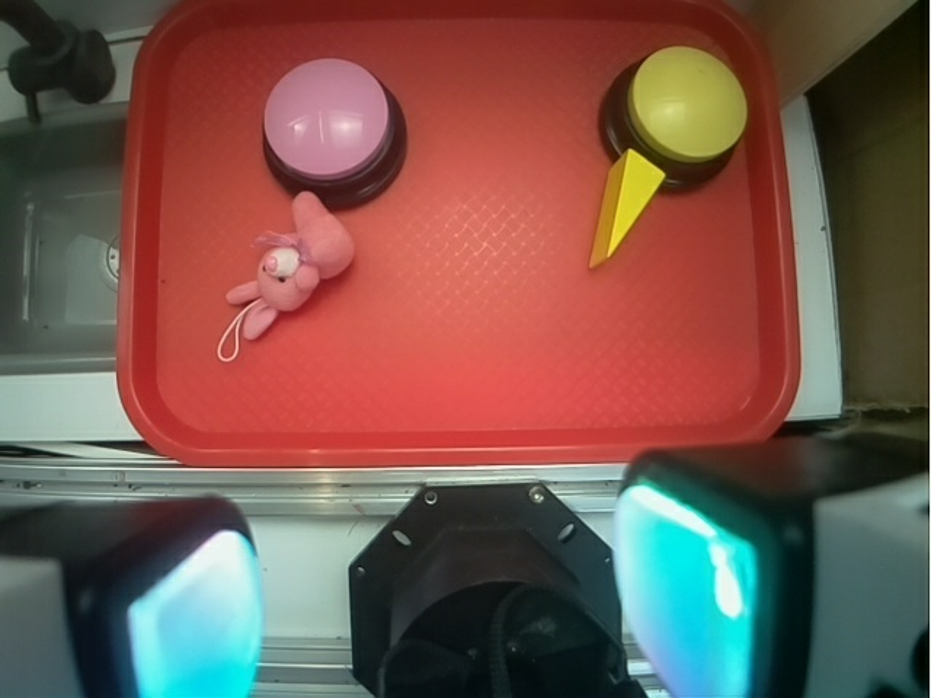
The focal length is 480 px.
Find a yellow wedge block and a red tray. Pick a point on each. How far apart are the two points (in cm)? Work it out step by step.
Yellow wedge block: pixel (626, 208), depth: about 27.2 cm
Red tray: pixel (480, 365), depth: about 29.5 cm
Difference in the image plane: about 12.2 cm
Depth difference = 29.5 - 27.2 = 2.3 cm
Straight-line distance = sqrt(difference in the image plane^2 + depth difference^2) = sqrt(12.2^2 + 2.3^2) = 12.4 cm
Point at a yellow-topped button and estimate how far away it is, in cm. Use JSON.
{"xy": [682, 106], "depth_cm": 26.7}
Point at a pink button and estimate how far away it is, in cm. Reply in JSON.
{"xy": [332, 122], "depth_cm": 27.2}
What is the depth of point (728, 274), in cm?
30.0
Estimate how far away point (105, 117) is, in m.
0.303
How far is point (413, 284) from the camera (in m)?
0.296
